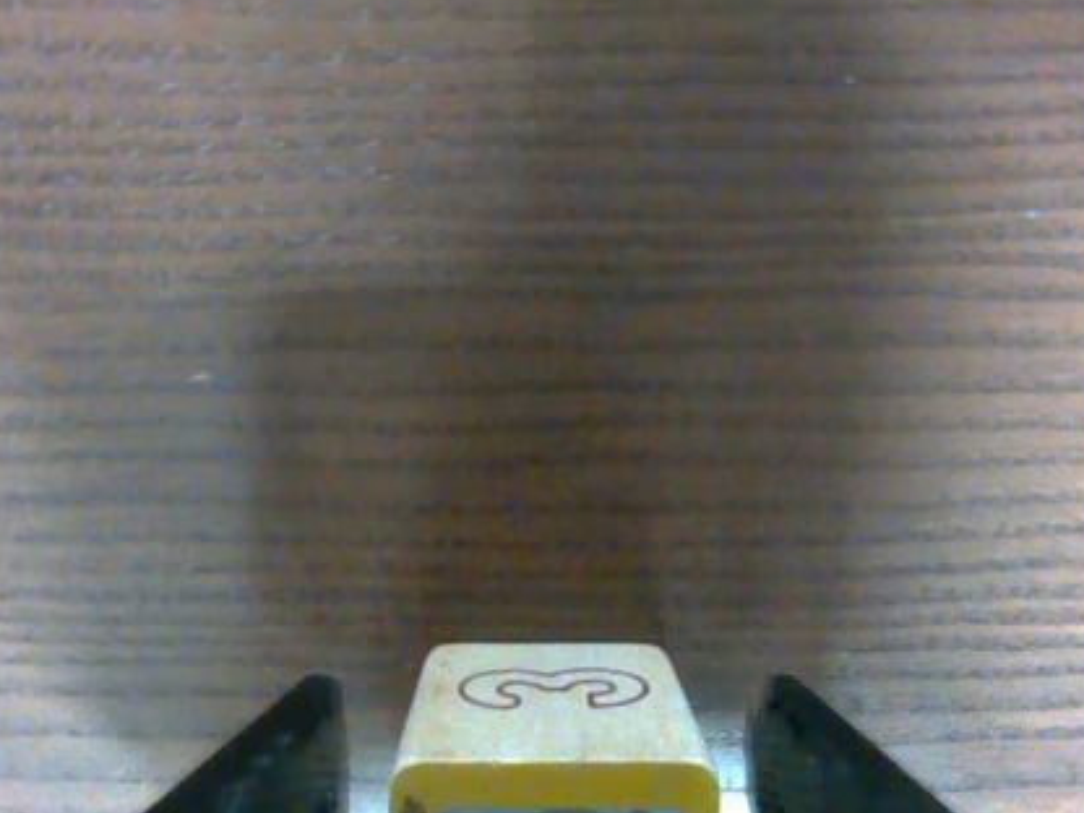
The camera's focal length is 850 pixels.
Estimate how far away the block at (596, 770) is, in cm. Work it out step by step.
Real span: about 2.8 cm
Opposite edges: (397, 770), (712, 770)
Apparent span = 712 - 397 = 315 px
Depth = focal length * real span / apparent span = 850 * 2.8 / 315 = 7.6 cm
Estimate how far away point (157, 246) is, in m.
0.10
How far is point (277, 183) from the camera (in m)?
0.10
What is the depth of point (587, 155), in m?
0.10
